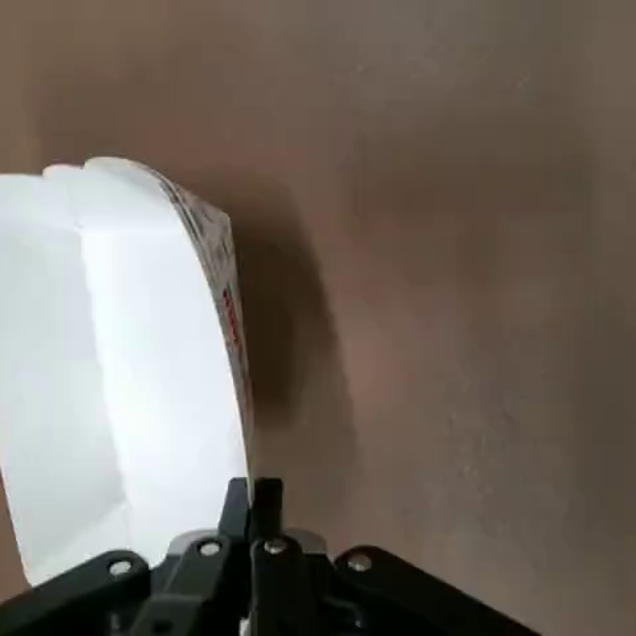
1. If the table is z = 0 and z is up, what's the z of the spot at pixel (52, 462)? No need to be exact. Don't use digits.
five centimetres
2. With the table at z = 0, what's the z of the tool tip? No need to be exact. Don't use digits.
six centimetres
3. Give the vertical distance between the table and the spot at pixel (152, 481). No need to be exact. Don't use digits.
three centimetres
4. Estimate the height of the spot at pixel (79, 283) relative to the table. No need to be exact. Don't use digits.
three centimetres
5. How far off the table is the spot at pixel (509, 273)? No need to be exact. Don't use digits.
zero centimetres
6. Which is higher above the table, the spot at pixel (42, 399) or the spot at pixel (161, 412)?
the spot at pixel (42, 399)
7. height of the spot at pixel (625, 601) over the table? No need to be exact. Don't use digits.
zero centimetres
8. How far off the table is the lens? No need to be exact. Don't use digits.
seventeen centimetres
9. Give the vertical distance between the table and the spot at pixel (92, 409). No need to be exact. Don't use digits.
three centimetres
